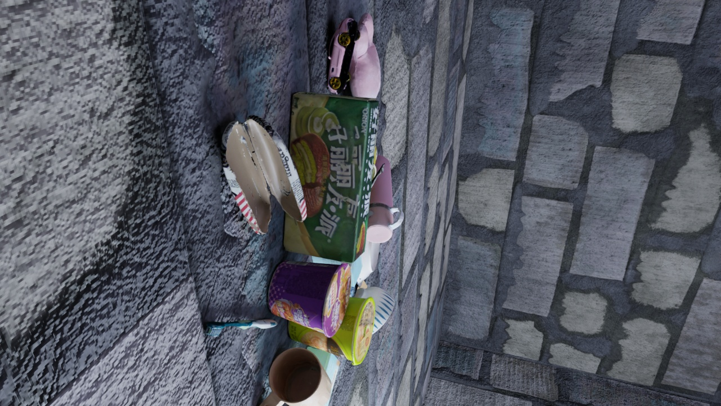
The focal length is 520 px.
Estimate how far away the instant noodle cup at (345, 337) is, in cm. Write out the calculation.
Opposite edges: (288, 331), (372, 331)
True size across the line of sight ≈ 14.1 cm
Apparent size = 372 − 288 = 84 px
Distance = focal length × true size ÷ apparent size = 520 × 14.1 ÷ 84 = 87.3 cm
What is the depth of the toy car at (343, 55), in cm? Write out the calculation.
Opposite edges: (350, 17), (333, 93)
True size across the line of sight ≈ 12.6 cm
Apparent size = √((350 − 333)² + (93 − 17)²) = 78 px
Distance = focal length × true size ÷ apparent size = 520 × 12.6 ÷ 78 = 84.0 cm
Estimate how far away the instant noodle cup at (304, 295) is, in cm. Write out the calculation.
Opposite edges: (267, 297), (350, 297)
True size across the line of sight ≈ 12.4 cm
Apparent size = 350 − 267 = 83 px
Distance = focal length × true size ÷ apparent size = 520 × 12.4 ÷ 83 = 77.7 cm
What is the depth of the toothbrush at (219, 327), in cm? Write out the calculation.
Opposite edges: (204, 329), (276, 325)
True size across the line of sight ≈ 9.6 cm
Apparent size = √((276 − 204)² + (329 − 325)²) = 72 px
Distance = focal length × true size ÷ apparent size = 520 × 9.6 ÷ 72 = 69.3 cm
